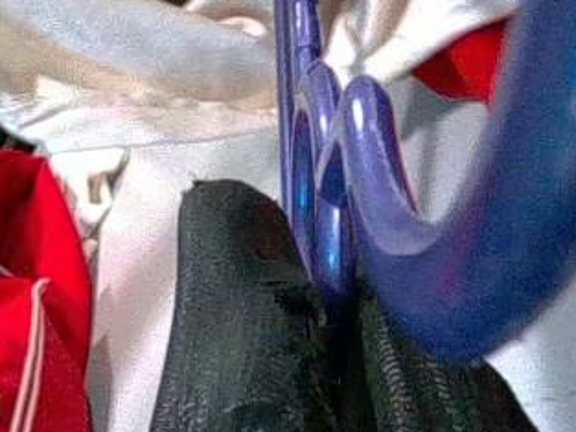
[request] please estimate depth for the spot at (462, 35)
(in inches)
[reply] 7.9
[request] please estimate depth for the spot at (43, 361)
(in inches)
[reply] 15.4
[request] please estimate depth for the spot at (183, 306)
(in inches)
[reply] 2.8
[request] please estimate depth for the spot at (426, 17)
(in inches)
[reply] 8.1
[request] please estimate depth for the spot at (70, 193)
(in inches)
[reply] 22.2
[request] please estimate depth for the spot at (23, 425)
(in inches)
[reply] 14.5
